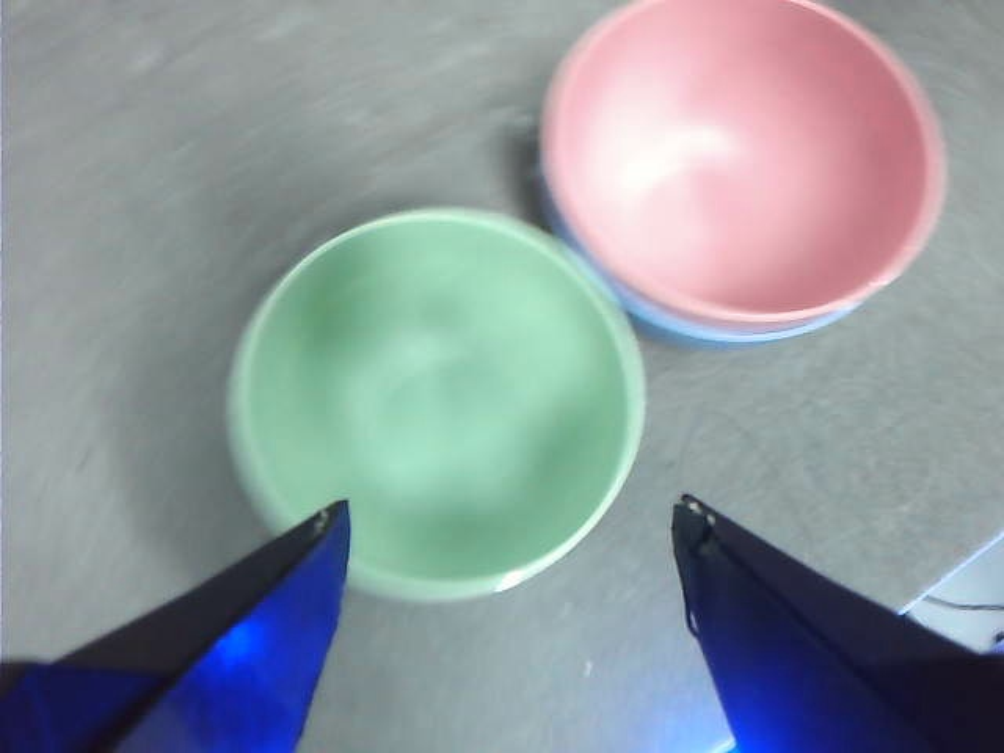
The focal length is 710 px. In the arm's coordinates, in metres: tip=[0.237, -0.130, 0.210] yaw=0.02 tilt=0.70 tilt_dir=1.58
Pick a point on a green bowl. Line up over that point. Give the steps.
Green bowl: pixel (433, 375)
Where the gripper would land: (514, 601)
Gap right in the picture ~ -0.038 m
Gap up in the picture ~ 0.103 m
Picture right, in the arm's axes = (cos(yaw), sin(yaw)) = (cos(0.02), sin(0.02)) = (1.000, 0.020)
Picture up, in the arm's axes = (-sin(yaw), cos(yaw)) = (-0.020, 1.000)
Move = gap right * picture right + gap up * picture up = -0.038 * (1.000, 0.020) + 0.103 * (-0.020, 1.000) = (-0.040, 0.102) m
Target = tip + move = (0.237, -0.130) + (-0.040, 0.102) = (0.197, -0.028) m
Distance to move = sqrt((-0.040)**2 + 0.102**2) = 0.110 m
Lined up to begin with (within 0.02 m)? 0.110 >= 0.02, so no
